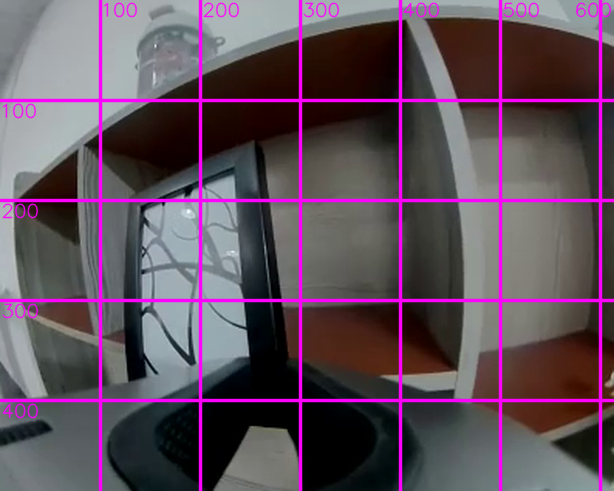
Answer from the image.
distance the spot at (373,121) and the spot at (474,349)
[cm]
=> 22.9 cm
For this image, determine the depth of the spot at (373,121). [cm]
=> 23.8 cm
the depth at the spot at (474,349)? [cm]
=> 11.0 cm
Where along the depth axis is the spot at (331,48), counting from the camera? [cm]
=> 14.3 cm
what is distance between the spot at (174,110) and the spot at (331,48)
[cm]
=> 14.6 cm
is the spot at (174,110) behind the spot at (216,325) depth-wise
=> yes
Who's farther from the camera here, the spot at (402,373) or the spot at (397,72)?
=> the spot at (397,72)
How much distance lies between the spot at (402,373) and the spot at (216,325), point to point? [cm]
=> 11.1 cm
